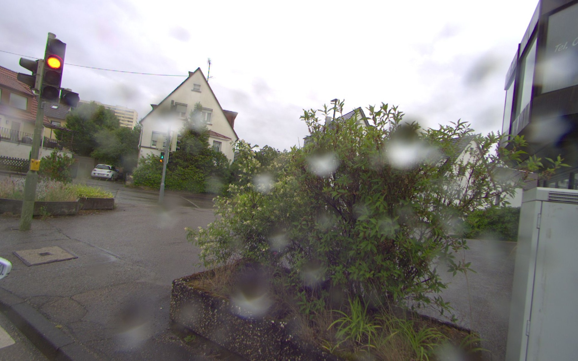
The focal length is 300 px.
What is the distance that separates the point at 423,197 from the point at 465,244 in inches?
21.7

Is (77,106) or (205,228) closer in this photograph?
(77,106)

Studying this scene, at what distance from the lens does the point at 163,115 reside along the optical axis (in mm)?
26516

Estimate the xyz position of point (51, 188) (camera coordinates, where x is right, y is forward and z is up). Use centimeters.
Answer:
(-554, 689, 1)

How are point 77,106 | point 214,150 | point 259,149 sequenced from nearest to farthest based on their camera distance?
point 77,106
point 214,150
point 259,149

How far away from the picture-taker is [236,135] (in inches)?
1114

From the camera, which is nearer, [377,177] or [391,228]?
[391,228]

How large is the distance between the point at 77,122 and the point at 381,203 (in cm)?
4360

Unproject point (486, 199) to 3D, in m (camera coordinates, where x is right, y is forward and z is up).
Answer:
(1.41, 2.13, -0.07)

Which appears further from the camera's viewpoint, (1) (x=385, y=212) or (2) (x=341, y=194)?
(2) (x=341, y=194)

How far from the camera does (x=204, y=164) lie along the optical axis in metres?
24.8

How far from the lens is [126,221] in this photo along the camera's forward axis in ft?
24.0

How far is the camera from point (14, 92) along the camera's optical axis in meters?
27.2

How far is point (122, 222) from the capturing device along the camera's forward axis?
23.9 feet

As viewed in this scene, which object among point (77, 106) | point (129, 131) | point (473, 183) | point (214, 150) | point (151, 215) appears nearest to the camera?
point (473, 183)

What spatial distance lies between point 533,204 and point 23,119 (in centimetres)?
3505

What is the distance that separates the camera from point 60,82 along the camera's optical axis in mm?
5410

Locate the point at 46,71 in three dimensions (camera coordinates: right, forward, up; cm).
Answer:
(-434, 529, 201)

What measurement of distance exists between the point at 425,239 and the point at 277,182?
1.49 metres

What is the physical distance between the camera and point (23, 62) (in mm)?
5318

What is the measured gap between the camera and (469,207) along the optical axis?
8.79 feet

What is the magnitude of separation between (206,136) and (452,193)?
24562 mm

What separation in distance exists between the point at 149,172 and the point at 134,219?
17.5 meters
